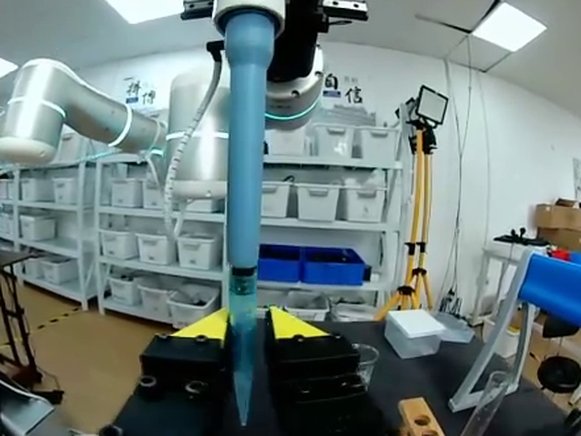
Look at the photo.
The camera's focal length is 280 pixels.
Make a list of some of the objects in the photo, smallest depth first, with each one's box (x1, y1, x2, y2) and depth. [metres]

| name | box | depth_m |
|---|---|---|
| yellow tripod | [374, 126, 435, 320] | 1.547 |
| white plastic bin | [341, 184, 386, 223] | 1.694 |
| white plastic bin | [295, 183, 340, 221] | 1.716 |
| blue plastic bin | [302, 248, 365, 286] | 1.717 |
| white plastic bin | [261, 182, 291, 217] | 1.778 |
| blue plastic bin | [258, 245, 302, 283] | 1.785 |
| white plastic bin | [314, 124, 354, 159] | 1.789 |
| white plastic bin | [266, 126, 307, 155] | 1.815 |
| white metal shelf | [100, 256, 223, 282] | 1.918 |
| white plastic bin | [178, 233, 223, 270] | 1.967 |
| white plastic bin | [167, 283, 220, 329] | 1.976 |
| white plastic bin | [137, 233, 177, 265] | 2.009 |
| white plastic bin | [100, 229, 138, 259] | 2.027 |
| white plastic bin | [111, 179, 142, 208] | 2.066 |
| white plastic bin | [283, 290, 329, 321] | 2.091 |
| white plastic bin | [20, 215, 57, 241] | 2.245 |
| white plastic bin | [41, 257, 78, 285] | 2.251 |
| white plastic bin | [20, 178, 54, 202] | 2.261 |

